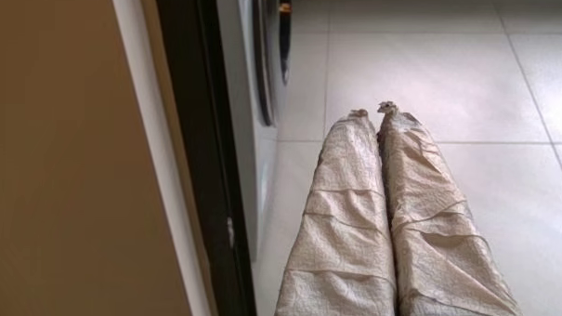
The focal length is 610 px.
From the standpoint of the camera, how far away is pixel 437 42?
76.87 inches

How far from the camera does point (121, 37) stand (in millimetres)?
474

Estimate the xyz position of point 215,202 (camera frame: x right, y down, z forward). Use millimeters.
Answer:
(-74, 53, 710)

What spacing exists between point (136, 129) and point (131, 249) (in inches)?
6.55

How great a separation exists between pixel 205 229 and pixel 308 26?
4.735 ft

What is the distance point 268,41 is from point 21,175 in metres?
0.587

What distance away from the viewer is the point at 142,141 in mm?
541

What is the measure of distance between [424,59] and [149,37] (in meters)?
1.453

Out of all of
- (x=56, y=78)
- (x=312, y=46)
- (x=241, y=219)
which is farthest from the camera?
(x=312, y=46)

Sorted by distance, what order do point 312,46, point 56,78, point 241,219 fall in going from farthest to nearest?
point 312,46, point 241,219, point 56,78

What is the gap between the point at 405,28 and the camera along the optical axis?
2.027m

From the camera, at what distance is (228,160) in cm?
68.9

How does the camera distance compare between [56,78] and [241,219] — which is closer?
[56,78]

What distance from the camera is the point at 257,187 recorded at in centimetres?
113.4

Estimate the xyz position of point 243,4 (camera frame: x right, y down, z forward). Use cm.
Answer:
(-5.4, -23.4, 92.8)

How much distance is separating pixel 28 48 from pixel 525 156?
1326 millimetres

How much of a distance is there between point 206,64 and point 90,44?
0.437ft

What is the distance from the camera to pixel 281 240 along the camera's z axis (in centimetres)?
135.7

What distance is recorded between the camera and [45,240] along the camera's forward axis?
641 millimetres

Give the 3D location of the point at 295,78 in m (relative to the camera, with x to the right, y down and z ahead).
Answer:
(0.051, -0.240, 1.846)

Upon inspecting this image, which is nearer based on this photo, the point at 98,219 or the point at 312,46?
the point at 98,219

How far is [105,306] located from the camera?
0.713 metres
